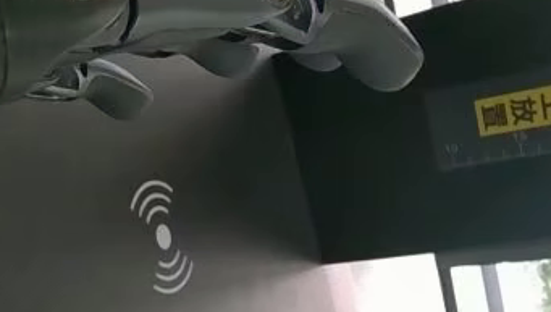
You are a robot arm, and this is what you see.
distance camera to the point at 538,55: 395 mm.
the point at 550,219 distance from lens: 405 mm.
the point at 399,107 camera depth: 433 mm.
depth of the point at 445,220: 436 mm.
